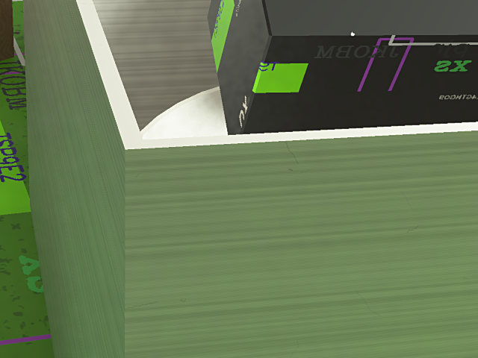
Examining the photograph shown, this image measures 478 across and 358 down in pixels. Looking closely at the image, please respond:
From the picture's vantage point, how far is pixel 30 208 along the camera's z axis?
2.446ft

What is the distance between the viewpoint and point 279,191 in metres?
0.32

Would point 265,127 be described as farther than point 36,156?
No

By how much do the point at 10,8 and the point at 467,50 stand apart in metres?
0.59

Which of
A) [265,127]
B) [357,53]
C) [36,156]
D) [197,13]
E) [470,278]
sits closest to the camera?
[470,278]

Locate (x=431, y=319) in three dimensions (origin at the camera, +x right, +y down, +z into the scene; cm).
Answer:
(5.2, 3.8, 35.0)

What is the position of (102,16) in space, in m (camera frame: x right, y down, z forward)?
(-0.074, -0.089, 0.708)

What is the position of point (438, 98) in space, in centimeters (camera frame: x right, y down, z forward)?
(6.8, -2.7, 44.0)

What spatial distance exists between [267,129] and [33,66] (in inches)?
9.29

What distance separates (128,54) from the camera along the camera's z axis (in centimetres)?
72.1

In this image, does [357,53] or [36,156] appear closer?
[357,53]

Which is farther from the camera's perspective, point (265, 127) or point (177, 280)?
point (265, 127)

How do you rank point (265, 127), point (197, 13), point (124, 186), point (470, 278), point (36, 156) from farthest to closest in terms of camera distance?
point (197, 13) > point (36, 156) > point (265, 127) > point (470, 278) > point (124, 186)

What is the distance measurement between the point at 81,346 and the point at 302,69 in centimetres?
13.0

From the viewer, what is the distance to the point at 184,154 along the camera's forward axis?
312mm

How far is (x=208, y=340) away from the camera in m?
0.34

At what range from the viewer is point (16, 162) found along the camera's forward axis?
80.5cm

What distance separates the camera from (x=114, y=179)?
333 millimetres

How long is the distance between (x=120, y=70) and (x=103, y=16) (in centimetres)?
3.4

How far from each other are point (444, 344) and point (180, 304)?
0.08 m

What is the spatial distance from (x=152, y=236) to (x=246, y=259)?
2.6cm

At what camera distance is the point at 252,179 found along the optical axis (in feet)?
1.05

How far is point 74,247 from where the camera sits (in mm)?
467
